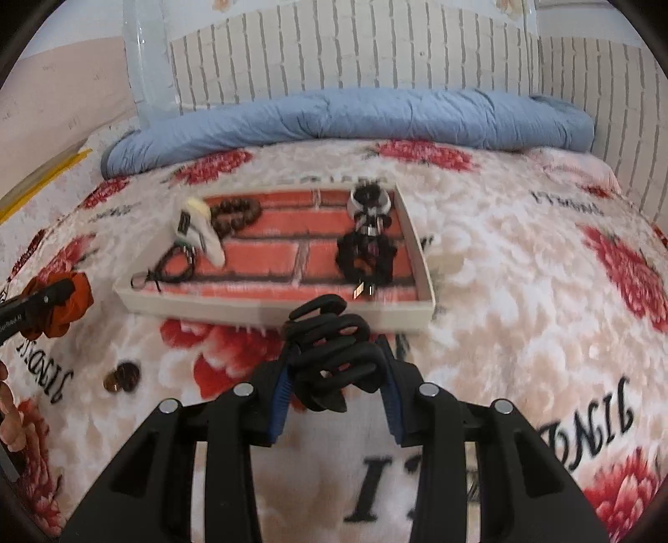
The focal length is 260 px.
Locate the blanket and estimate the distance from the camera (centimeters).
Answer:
(522, 293), 22.0 centimeters

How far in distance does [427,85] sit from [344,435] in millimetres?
1267

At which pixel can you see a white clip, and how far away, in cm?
(201, 234), 28.9 cm

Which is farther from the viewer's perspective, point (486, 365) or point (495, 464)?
point (486, 365)

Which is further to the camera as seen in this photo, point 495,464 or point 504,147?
point 504,147

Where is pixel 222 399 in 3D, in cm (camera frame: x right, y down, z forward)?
(-3.5, 3.9, 6.8)

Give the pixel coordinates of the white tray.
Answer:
(272, 311)

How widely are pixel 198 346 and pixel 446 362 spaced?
8.44 inches

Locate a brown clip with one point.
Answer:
[121, 376]

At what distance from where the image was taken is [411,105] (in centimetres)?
63.8

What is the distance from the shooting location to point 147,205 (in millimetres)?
471

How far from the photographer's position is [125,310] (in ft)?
0.770

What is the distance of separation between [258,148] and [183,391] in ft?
2.356

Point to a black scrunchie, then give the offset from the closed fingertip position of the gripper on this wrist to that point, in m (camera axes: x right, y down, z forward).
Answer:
(368, 259), offset (0.031, -0.051, 0.125)

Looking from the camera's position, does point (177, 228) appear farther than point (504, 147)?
No

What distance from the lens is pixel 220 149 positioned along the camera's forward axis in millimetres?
707

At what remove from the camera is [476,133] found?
1.991 feet

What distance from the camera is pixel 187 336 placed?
212 mm

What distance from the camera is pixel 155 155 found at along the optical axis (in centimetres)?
70.4

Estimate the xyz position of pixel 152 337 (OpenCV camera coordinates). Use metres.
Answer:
(-0.188, 0.065, 0.209)

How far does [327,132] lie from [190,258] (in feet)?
1.914

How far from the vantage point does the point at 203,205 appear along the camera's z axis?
0.302 metres

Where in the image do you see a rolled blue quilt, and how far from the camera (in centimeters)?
(334, 117), 65.5 centimeters
